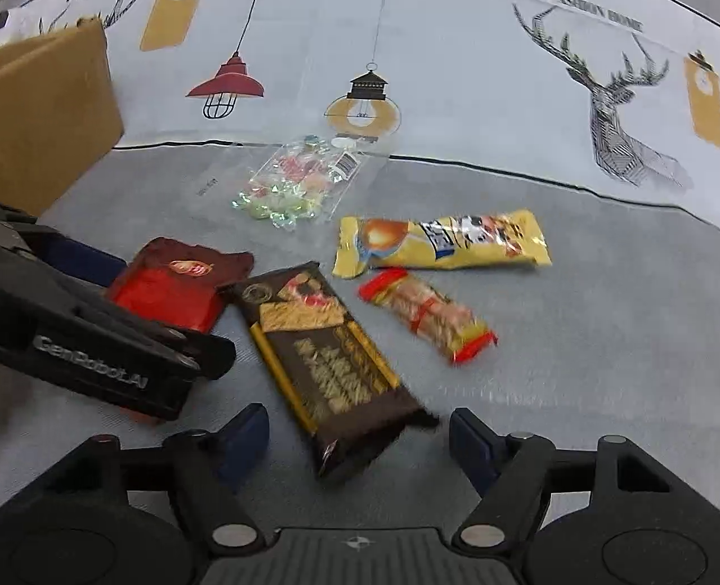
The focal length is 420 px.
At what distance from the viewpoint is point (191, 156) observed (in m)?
0.321

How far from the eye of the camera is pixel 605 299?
22.3 centimetres

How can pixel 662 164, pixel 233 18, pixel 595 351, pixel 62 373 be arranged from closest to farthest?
1. pixel 62 373
2. pixel 595 351
3. pixel 662 164
4. pixel 233 18

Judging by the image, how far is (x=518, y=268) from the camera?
237 mm

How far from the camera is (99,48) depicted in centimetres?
28.3

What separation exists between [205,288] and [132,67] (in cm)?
33.8

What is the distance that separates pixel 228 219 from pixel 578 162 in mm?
286

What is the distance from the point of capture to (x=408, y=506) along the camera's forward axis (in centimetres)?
14.3

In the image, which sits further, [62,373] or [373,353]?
[373,353]

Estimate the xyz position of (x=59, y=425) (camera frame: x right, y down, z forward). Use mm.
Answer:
(-140, 60, 153)

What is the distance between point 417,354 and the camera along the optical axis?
0.195 meters

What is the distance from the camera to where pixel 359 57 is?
349 mm

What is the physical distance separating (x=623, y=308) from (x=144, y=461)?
9.92 inches

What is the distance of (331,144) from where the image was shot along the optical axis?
319mm

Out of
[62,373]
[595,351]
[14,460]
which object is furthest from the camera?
[595,351]

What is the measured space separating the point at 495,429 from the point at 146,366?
138 mm

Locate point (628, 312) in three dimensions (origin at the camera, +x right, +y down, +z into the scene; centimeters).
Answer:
(16.2, 1.0, 21.8)

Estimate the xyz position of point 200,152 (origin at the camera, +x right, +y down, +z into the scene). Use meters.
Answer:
(-0.134, -0.119, 0.324)

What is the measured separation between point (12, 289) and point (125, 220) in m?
0.198

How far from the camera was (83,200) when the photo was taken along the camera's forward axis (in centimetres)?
28.4

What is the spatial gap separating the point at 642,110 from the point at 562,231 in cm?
21.6

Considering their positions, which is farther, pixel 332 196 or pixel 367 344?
pixel 332 196

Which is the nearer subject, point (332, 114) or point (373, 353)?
point (373, 353)
